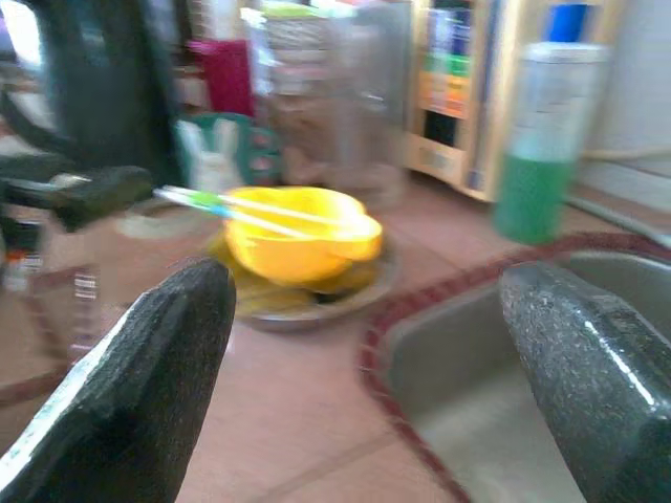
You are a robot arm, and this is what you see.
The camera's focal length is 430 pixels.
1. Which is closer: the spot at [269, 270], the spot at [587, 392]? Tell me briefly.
Going with the spot at [587, 392].
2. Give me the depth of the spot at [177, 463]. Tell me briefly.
About 7.1 cm from the camera.
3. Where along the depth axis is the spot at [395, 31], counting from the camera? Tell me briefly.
Around 39.4 cm.
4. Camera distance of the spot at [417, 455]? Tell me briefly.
The depth is 21.4 cm.
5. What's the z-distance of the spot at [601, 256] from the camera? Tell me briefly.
About 39.8 cm from the camera.
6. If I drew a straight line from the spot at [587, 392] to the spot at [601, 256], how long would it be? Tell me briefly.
Around 39.1 cm, point to point.
